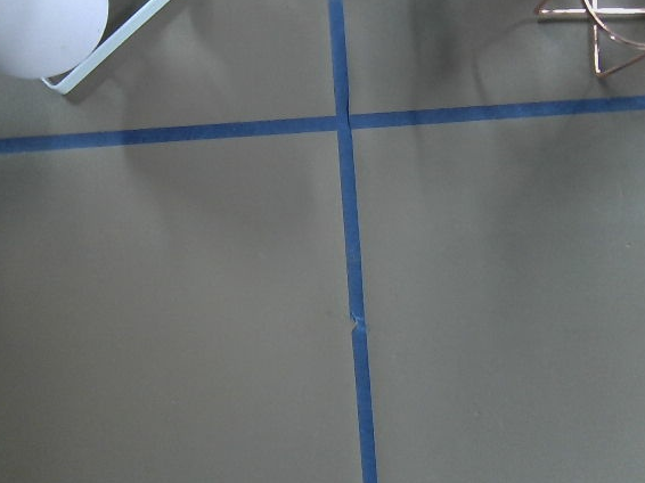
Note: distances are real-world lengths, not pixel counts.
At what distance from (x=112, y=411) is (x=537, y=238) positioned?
1.015 ft

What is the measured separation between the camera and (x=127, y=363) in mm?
352

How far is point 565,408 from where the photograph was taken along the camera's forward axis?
36.5cm

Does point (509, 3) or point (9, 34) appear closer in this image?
point (9, 34)

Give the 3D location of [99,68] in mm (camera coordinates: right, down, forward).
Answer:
(-147, -114, 348)

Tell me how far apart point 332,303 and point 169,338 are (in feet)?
0.366

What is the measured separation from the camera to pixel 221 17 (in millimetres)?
351

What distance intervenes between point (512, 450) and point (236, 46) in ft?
1.087

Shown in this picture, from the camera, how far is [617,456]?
1.205 ft

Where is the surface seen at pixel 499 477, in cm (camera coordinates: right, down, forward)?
(12.1, 16.2, 36.4)

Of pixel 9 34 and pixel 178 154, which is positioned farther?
pixel 178 154

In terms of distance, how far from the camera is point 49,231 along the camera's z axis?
1.143 feet

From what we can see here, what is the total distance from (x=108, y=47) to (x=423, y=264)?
25.2 cm

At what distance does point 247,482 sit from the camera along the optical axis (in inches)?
14.03

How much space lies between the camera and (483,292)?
1.186ft

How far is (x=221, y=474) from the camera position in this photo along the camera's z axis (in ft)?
1.167

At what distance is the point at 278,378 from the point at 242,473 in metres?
0.069

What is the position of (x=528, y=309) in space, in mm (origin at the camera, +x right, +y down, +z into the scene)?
(140, 46, 363)

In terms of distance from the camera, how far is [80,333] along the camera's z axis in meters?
0.350

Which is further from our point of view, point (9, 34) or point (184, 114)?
point (184, 114)

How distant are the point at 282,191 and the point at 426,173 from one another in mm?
98
